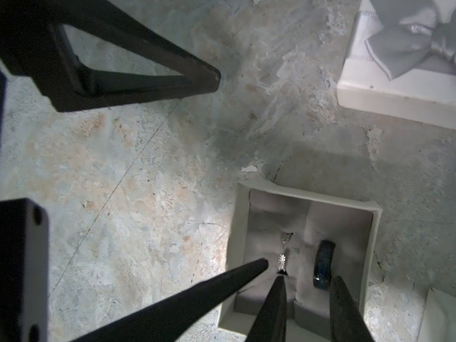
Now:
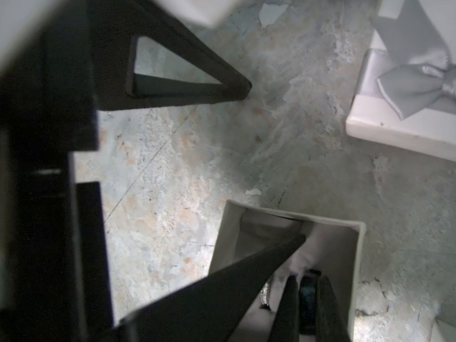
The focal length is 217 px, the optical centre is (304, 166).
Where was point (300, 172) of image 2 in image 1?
[294, 147]
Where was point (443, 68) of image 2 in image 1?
[431, 26]
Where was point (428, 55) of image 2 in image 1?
[417, 15]
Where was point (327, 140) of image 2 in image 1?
[321, 114]
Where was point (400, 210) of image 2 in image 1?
[394, 180]
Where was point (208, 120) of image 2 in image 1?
[203, 100]
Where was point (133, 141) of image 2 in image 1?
[130, 124]
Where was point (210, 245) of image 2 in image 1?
[208, 223]
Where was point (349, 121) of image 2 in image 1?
[339, 86]
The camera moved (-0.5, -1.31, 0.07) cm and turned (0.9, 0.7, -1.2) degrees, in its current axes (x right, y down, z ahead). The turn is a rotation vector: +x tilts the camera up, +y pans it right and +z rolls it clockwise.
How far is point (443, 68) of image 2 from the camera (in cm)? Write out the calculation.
Match in image 1: (431, 26)
Lens distortion: small, but non-square pixels can throw off triangulation
Depth by eye ~ 8.9 cm
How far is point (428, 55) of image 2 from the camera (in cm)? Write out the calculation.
Match in image 1: (417, 15)
Lens distortion: small, but non-square pixels can throw off triangulation
Depth by eye ~ 9.1 cm
